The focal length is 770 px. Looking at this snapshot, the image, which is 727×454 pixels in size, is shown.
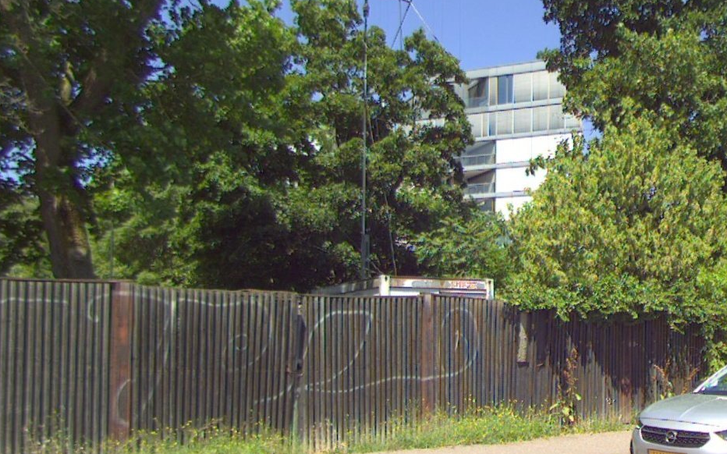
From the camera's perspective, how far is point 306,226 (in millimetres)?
28702

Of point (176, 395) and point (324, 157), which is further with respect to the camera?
point (324, 157)

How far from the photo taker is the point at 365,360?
1060 cm

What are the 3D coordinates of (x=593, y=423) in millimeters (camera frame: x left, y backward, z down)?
(-3627, -11647, 2984)

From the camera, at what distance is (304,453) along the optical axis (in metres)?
9.55

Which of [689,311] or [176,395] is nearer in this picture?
[176,395]

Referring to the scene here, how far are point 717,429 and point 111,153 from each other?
41.1 feet

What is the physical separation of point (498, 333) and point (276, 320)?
351 centimetres

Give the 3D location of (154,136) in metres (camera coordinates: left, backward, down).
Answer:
(3.81, -15.88, -1.57)

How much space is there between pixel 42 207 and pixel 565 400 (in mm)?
11864

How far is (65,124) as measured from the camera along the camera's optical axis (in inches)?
713

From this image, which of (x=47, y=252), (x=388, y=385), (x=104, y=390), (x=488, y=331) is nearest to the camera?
(x=104, y=390)

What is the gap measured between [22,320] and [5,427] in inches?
43.1

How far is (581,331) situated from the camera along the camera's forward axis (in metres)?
12.3

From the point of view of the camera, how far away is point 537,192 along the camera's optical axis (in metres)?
17.5

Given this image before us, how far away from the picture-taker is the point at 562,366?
39.2 feet

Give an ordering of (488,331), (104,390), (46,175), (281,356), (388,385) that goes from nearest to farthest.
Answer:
(104,390) → (281,356) → (388,385) → (488,331) → (46,175)

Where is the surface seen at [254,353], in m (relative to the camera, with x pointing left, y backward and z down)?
(1.32, -9.88, 1.52)

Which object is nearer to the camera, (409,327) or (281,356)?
(281,356)

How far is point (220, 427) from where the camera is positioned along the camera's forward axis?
9.61 metres

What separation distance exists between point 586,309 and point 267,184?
18.0 meters

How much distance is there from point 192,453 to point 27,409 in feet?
5.63

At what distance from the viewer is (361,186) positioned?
35.1 metres
